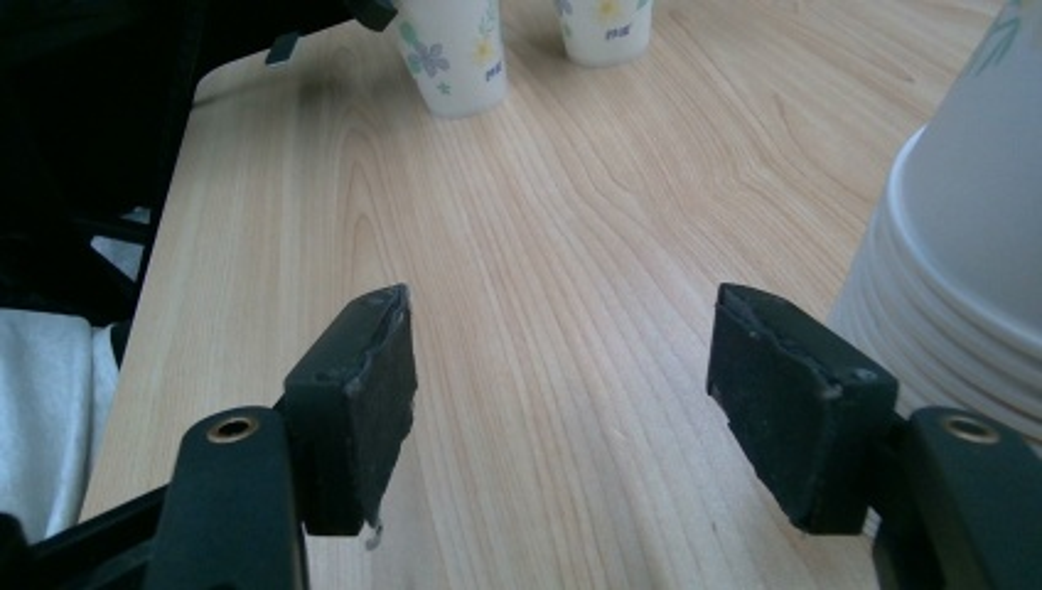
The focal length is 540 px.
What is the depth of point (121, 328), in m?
0.295
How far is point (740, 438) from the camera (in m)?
0.092
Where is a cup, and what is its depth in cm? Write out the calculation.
Position in the image: (450, 38)
Opposite edges: (406, 61), (503, 50)
Apparent size = sqrt((503 - 406)^2 + (61 - 50)^2) = 98 px
Actual size: about 5.6 cm
Distance = focal length * actual size / apparent size = 540 * 5.6 / 98 = 30.9 cm
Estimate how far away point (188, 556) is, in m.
0.049
